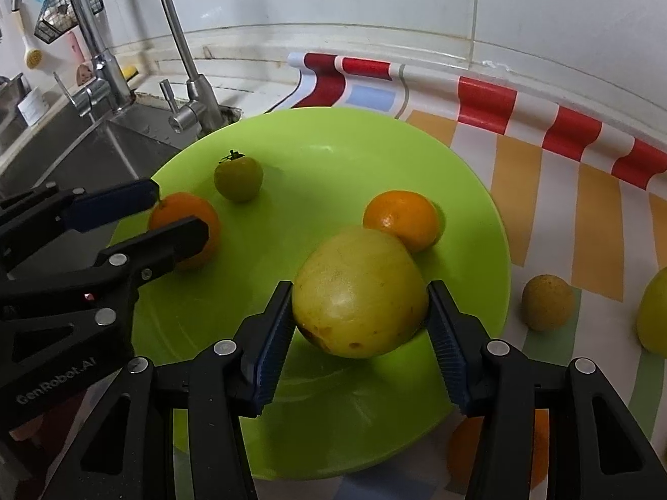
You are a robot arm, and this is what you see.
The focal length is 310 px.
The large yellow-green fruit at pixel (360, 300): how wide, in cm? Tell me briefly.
About 4.6 centimeters across.

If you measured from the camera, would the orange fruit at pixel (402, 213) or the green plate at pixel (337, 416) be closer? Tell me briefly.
It looks like the green plate is nearer.

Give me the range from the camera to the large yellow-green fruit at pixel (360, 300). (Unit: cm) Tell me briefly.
About 9.3 centimeters.

